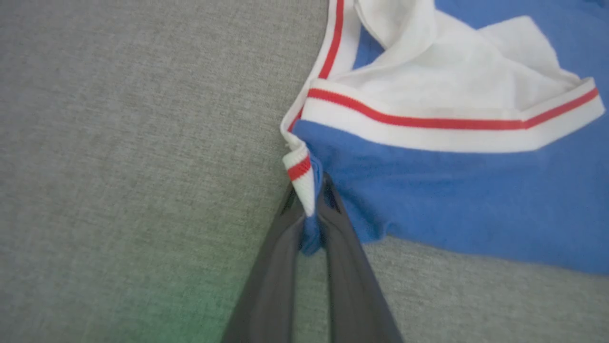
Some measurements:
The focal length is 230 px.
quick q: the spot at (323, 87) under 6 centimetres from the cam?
No.
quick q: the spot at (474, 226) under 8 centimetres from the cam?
No.
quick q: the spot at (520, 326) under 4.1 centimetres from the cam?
No.
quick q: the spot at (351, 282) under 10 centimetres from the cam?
Yes.
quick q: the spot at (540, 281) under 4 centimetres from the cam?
No.
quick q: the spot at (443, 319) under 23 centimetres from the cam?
Yes.
